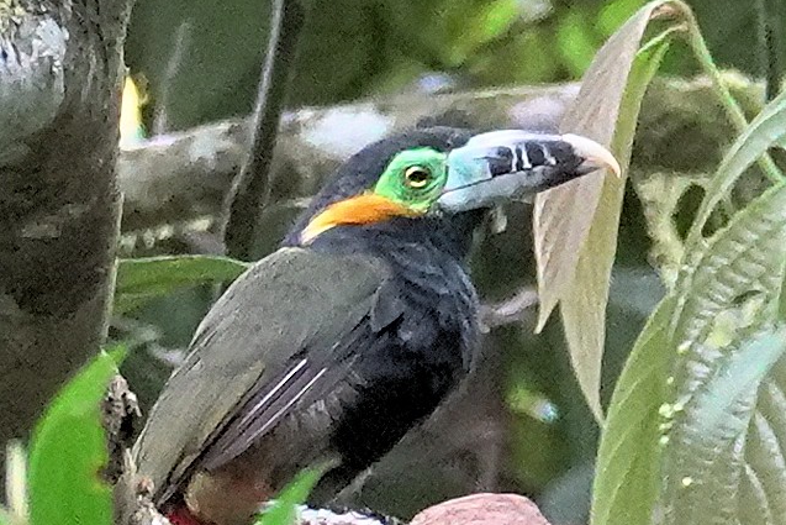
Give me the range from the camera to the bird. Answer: The depth is 846 mm.
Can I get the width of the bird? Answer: That'd be about 79 mm.
